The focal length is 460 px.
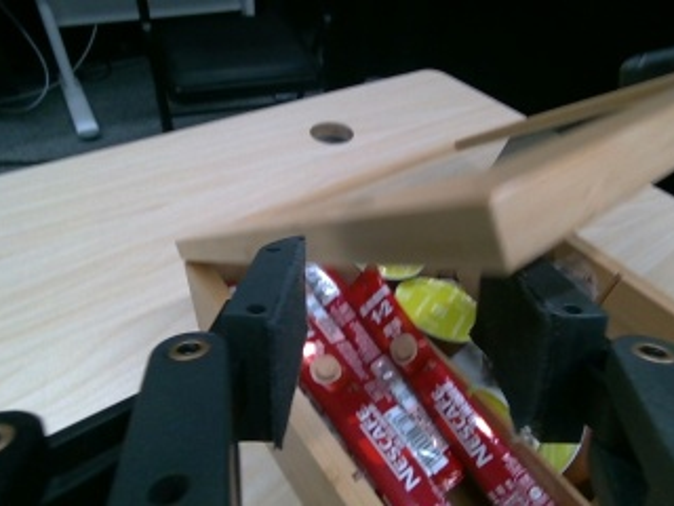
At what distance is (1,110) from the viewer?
1.752 meters

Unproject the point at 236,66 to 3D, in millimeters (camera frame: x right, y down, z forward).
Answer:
(-247, -464, 1146)

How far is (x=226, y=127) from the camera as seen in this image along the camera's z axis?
0.522m

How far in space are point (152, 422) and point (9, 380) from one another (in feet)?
0.959

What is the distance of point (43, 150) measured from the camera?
1587mm

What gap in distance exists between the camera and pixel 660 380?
2.37 inches

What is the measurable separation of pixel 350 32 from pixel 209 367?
1609 mm

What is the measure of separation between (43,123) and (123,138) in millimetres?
312

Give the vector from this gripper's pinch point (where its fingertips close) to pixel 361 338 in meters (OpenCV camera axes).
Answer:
(-0.001, 0.038, 0.129)

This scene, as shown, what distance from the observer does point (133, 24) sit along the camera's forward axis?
2.093 meters

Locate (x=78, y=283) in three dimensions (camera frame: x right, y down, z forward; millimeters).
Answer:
(-189, 22, 342)

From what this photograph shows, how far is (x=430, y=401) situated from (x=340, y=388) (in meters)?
0.045

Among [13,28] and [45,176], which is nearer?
[45,176]

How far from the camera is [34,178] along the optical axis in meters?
0.430

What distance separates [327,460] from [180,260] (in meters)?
0.233

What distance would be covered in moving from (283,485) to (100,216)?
0.910 ft

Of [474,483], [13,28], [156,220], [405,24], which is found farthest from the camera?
[13,28]

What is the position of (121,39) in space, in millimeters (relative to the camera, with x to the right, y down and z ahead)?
(-974, -968, 2098)

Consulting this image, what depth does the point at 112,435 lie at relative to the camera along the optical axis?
0.221ft

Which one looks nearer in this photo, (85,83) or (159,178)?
(159,178)

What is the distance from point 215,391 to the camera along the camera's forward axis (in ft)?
0.201

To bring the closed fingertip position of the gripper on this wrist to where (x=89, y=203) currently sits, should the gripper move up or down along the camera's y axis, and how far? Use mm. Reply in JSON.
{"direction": "up", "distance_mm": 51}

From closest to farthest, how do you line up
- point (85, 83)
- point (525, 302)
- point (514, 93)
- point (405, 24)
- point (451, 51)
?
point (525, 302) < point (514, 93) < point (451, 51) < point (405, 24) < point (85, 83)

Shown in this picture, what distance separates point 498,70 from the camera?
3.924ft

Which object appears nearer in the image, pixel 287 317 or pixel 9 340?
pixel 287 317

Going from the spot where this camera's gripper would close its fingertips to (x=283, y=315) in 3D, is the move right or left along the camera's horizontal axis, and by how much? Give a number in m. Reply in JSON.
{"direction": "left", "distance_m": 0.024}

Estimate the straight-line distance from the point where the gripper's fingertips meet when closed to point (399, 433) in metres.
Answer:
0.122
